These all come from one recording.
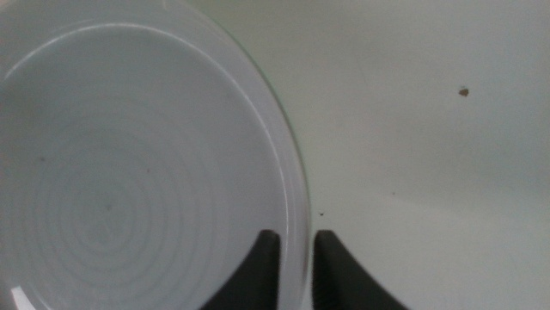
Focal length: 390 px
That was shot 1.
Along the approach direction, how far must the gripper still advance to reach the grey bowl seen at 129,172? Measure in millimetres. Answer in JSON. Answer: {"estimate_mm": 59}
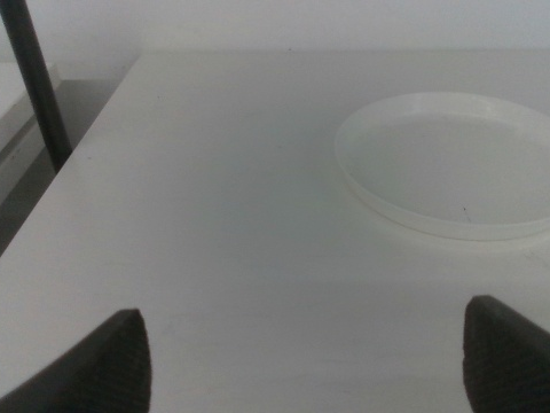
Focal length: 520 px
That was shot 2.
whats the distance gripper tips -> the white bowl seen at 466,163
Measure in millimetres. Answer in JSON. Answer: {"estimate_mm": 314}
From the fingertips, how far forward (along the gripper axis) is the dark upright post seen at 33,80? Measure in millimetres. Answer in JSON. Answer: {"estimate_mm": 296}
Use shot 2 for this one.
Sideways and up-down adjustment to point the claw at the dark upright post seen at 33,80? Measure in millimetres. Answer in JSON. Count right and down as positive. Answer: {"right_mm": -197, "down_mm": -22}
